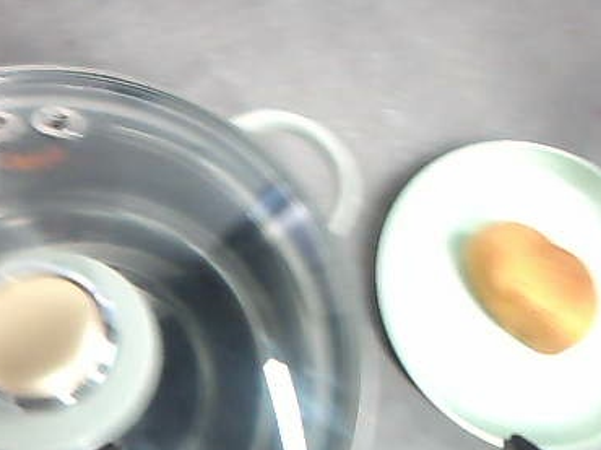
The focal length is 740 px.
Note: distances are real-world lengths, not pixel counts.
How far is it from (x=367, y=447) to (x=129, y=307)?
0.743 ft

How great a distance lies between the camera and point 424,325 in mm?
465

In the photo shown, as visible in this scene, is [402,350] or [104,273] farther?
[402,350]

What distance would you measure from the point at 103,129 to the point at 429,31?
30.2 centimetres

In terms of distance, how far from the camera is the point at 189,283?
0.395 m

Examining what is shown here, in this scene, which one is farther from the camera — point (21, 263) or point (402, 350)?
point (402, 350)

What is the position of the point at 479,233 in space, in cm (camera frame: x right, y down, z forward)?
(11.4, 0.5, 46.4)

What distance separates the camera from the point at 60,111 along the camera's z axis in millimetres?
311

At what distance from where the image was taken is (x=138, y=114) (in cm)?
31.7

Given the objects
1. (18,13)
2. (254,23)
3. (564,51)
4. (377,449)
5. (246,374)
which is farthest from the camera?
(564,51)

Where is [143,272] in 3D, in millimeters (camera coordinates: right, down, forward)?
(-83, 25, 395)

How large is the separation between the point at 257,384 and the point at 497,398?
0.544ft

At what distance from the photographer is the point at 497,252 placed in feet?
1.464

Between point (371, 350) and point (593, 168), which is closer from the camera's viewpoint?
point (371, 350)

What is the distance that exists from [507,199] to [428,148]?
0.065 meters

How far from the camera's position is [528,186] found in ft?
1.692

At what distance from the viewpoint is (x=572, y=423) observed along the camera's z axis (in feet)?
1.480

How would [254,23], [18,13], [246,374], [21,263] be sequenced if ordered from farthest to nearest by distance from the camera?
[254,23]
[18,13]
[246,374]
[21,263]

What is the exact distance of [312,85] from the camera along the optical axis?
20.04 inches

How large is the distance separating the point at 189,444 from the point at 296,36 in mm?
288

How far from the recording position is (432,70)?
533 millimetres

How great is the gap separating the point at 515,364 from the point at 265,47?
0.269 metres

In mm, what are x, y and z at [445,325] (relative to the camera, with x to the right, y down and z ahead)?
(93, 65, 467)
